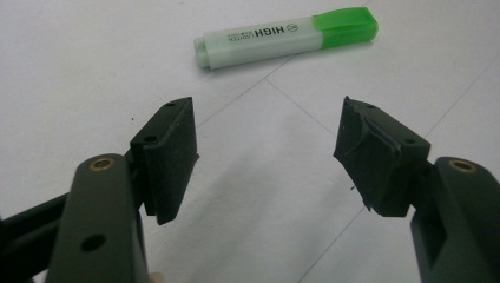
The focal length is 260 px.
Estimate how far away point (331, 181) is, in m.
0.13
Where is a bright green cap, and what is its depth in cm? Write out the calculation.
Pixel: (348, 26)
Opposite edges: (321, 31), (375, 21)
Size in pixels = √((375 - 321)² + (31 - 21)²) = 55 px
Physical size ≈ 3.7 cm
Depth = focal length × physical size / size in pixels = 260 × 3.7 / 55 = 17.5 cm
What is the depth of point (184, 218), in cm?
12.5
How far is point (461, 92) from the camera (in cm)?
15.7
